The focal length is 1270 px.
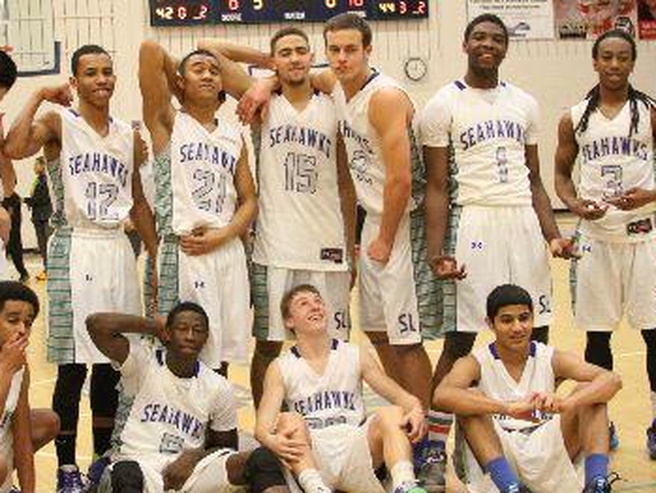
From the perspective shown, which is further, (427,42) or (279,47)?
(427,42)

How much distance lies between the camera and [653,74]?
2105 centimetres

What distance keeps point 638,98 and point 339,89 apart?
138cm

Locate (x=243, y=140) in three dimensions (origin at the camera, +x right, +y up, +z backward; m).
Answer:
(-0.37, 0.46, -5.54)

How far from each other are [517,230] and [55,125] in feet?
6.50

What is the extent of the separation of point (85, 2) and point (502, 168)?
43.9 ft

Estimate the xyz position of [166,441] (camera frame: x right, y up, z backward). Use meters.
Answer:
(-0.64, -0.77, -5.00)

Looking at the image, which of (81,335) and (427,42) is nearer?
(81,335)

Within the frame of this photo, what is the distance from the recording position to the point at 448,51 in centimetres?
1961

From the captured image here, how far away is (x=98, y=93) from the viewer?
518 cm

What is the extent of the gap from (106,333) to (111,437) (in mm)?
511

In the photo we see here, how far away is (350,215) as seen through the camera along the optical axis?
18.4 feet

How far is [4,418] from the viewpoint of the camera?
4.61 metres

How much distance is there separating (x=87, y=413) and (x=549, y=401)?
3.36 meters

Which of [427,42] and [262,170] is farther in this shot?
[427,42]

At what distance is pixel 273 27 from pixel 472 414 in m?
14.0

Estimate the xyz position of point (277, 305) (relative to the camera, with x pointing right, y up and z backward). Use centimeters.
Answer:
(-22, -25, -538)

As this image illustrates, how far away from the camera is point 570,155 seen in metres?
5.94

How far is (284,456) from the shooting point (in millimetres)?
4764

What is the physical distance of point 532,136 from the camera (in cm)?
557

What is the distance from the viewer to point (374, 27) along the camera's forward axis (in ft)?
62.6
